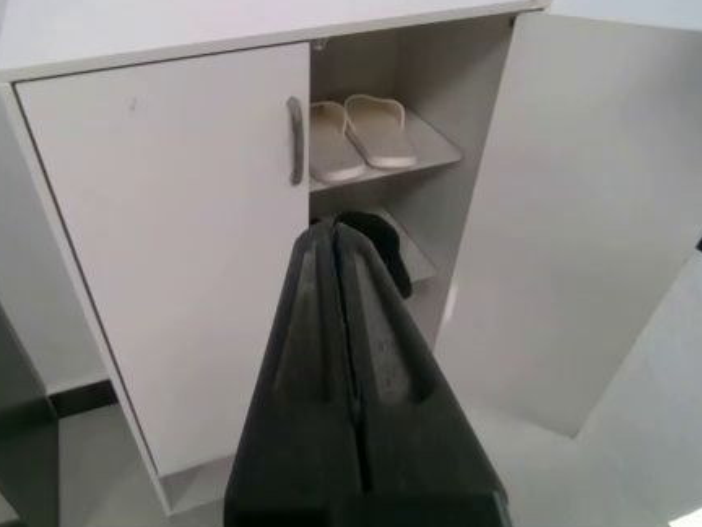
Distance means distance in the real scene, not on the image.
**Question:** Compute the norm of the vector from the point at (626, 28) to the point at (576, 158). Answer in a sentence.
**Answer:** Going straight from the point at (626, 28) to the point at (576, 158) covers 13.6 centimeters.

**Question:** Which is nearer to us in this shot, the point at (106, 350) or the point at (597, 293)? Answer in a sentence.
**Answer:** Of the point at (106, 350) and the point at (597, 293), the shallower in depth is the point at (106, 350).

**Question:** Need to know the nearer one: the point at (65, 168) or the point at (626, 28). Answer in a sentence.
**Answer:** Weighing the point at (65, 168) against the point at (626, 28) for camera distance, the nearer is the point at (65, 168).

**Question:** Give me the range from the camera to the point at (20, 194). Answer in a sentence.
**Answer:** The image puts the point at (20, 194) at a depth of 70.0 centimeters.

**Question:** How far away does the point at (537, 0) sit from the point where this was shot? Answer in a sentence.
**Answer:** The point at (537, 0) has a depth from the camera of 53.5 centimeters.

